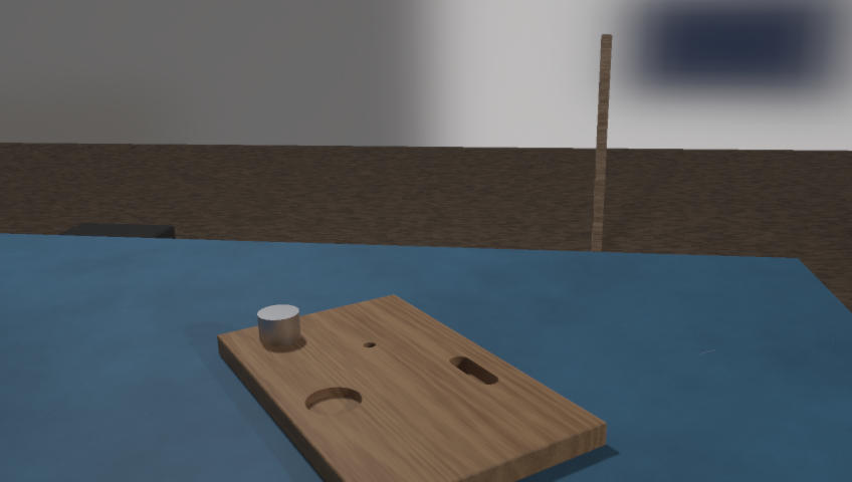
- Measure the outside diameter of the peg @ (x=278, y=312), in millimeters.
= 19
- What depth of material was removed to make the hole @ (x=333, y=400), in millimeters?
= 4
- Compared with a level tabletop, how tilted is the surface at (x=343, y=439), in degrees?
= 0
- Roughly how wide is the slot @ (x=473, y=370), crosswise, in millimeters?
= 9
